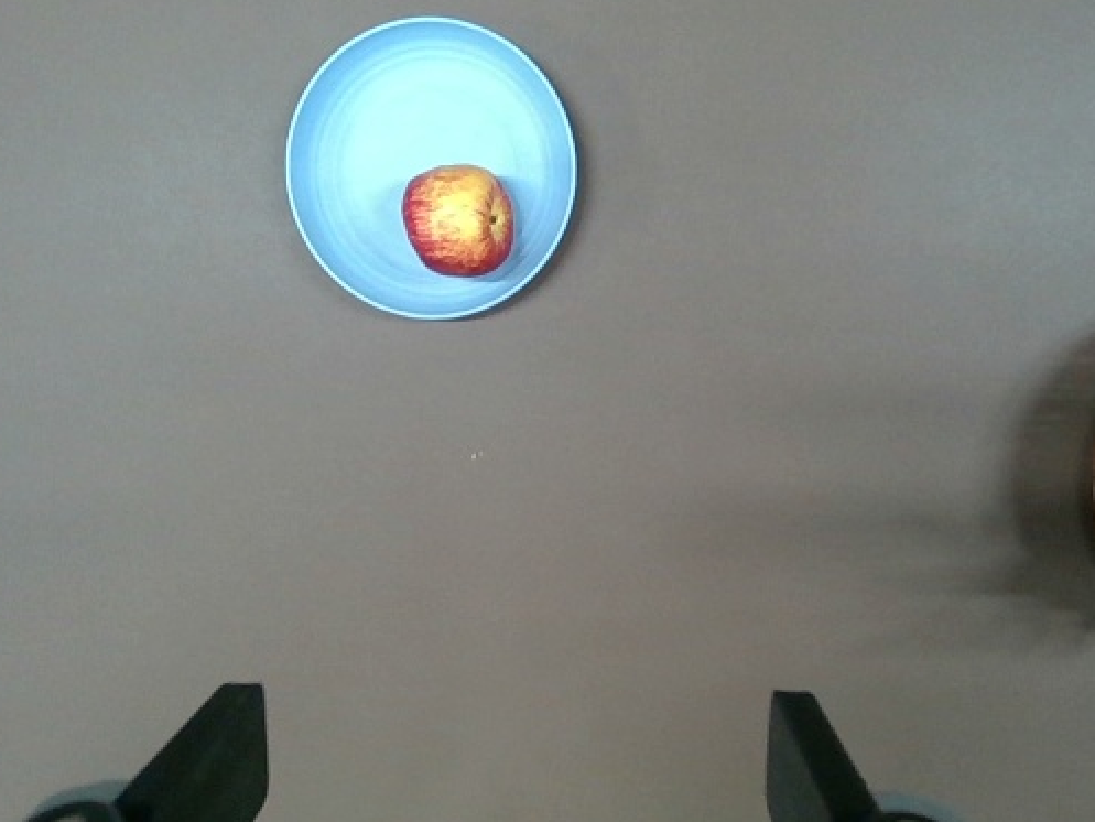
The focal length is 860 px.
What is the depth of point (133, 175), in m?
0.611
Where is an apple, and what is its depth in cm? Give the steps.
Pixel: (457, 208)
Edges: (404, 220), (512, 220)
Span in pixels = 512 − 404 = 108 px
True span ≈ 6.9 cm
Distance = focal length × true span / span in pixels = 860 × 6.9 / 108 = 54.9 cm
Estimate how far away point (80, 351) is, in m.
0.634
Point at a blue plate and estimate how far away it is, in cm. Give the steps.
Pixel: (421, 93)
Edges: (431, 18), (431, 318)
Span in pixels = 318 − 18 = 300 px
True span ≈ 20.0 cm
Distance = focal length × true span / span in pixels = 860 × 20.0 / 300 = 57.3 cm
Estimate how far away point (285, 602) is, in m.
0.660
